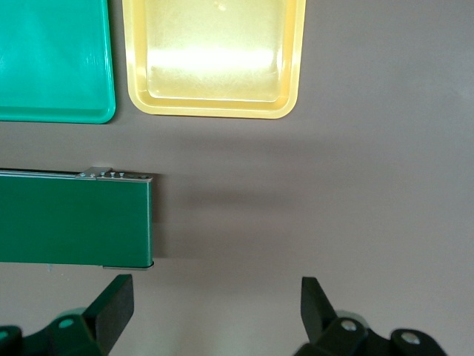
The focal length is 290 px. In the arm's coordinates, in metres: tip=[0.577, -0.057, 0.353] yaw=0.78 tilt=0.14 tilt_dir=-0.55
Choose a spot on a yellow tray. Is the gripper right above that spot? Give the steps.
Yellow tray: pixel (204, 57)
Going straight down, the gripper lands at: (223, 163)
Gap right in the image ≈ -0.026 m
Gap up in the image ≈ 0.175 m
Image right, in the arm's axes = (cos(yaw), sin(yaw)) = (cos(0.78), sin(0.78)) = (0.711, 0.703)
Image up, in the arm's axes = (-sin(yaw), cos(yaw)) = (-0.703, 0.711)
Move = gap right · image right + gap up · image up = -0.026 · (0.711, 0.703) + 0.175 · (-0.703, 0.711) = (-0.142, 0.106) m
Target = tip + move = (0.577, -0.057) + (-0.142, 0.106) = (0.435, 0.049) m
Length of the move = √((-0.142)² + 0.106²) = 0.177 m
Lined up (within 0.02 m)? 0.177 ≥ 0.02, so no
